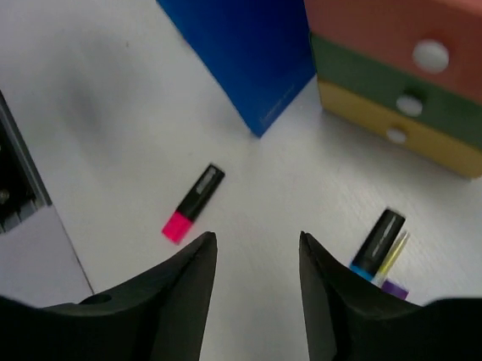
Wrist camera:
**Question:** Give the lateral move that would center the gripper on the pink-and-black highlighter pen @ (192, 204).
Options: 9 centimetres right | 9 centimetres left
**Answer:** 9 centimetres left

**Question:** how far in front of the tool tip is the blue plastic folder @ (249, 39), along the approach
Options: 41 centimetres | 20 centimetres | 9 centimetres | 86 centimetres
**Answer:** 20 centimetres

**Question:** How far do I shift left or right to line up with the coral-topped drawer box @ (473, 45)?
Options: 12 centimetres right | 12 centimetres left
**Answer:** 12 centimetres right

